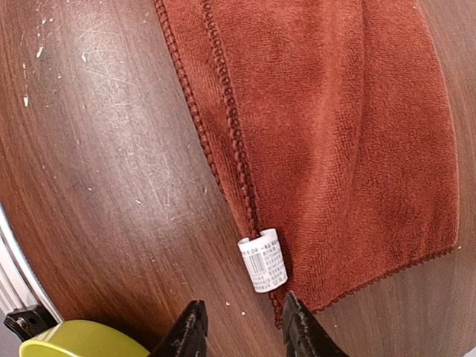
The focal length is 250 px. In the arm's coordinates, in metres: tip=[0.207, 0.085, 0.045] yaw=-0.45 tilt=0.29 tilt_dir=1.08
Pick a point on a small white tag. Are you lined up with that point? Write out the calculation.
Small white tag: pixel (262, 253)
Where the gripper would land: (244, 268)
Gap right in the picture ≈ 0.009 m
Gap up in the picture ≈ 0.016 m
Picture right, in the arm's axes = (cos(yaw), sin(yaw)) = (cos(-0.45), sin(-0.45)) = (0.900, -0.435)
Picture up, in the arm's axes = (-sin(yaw), cos(yaw)) = (0.435, 0.900)
Move = gap right × picture right + gap up × picture up = 0.009 × (0.900, -0.435) + 0.016 × (0.435, 0.900) = (0.015, 0.010) m
Target = tip + move = (0.207, 0.085) + (0.015, 0.010) = (0.222, 0.095) m
Distance to move = √(0.015² + 0.010²) = 0.018 m
Lined up (within 0.02 m)? 0.018 < 0.02, so yes
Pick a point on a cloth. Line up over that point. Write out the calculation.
Cloth: pixel (317, 100)
Where the gripper would land: (244, 268)
Gap right in the picture ≈ 0.038 m
Gap up in the picture ≈ 0.087 m
Picture right, in the arm's axes = (cos(yaw), sin(yaw)) = (cos(-0.45), sin(-0.45)) = (0.900, -0.435)
Picture up, in the arm's axes = (-sin(yaw), cos(yaw)) = (0.435, 0.900)
Move = gap right × picture right + gap up × picture up = 0.038 × (0.900, -0.435) + 0.087 × (0.435, 0.900) = (0.072, 0.062) m
Target = tip + move = (0.207, 0.085) + (0.072, 0.062) = (0.279, 0.147) m
Distance to move = √(0.072² + 0.062²) = 0.095 m
Lined up before moving (within 0.02 m)? 0.095 ≥ 0.02, so no
